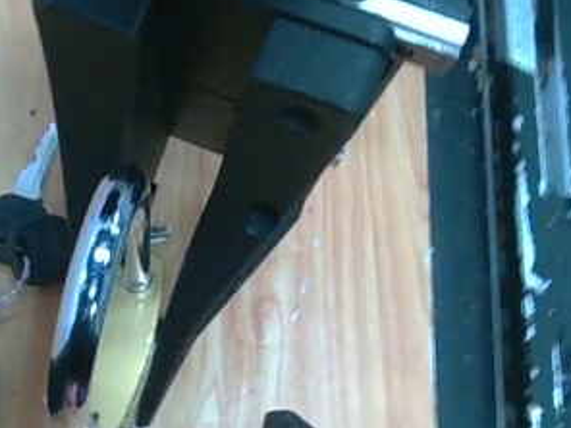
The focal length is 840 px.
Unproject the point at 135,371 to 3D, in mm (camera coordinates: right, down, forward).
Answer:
(-35, 37, 191)

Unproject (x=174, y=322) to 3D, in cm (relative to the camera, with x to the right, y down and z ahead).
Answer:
(-2.7, 2.6, 20.0)

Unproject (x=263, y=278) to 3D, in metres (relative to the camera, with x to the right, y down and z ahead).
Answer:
(-0.008, 0.021, 0.278)

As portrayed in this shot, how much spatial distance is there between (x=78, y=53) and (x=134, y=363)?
74 millimetres

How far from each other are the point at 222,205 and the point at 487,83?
0.19 m

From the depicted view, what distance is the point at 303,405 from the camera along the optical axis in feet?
0.87

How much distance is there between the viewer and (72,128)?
0.17m

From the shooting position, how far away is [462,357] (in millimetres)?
292

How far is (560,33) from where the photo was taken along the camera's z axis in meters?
0.36

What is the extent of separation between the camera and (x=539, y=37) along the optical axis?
0.35m

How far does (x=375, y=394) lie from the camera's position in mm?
272

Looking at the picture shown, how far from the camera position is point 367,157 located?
309 millimetres

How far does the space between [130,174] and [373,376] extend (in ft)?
0.53

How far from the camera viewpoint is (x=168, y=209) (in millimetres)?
280

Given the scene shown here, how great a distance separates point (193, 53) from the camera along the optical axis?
175mm

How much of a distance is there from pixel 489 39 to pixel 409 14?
0.20 meters

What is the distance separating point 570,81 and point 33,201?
0.681ft

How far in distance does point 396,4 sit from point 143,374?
0.336ft
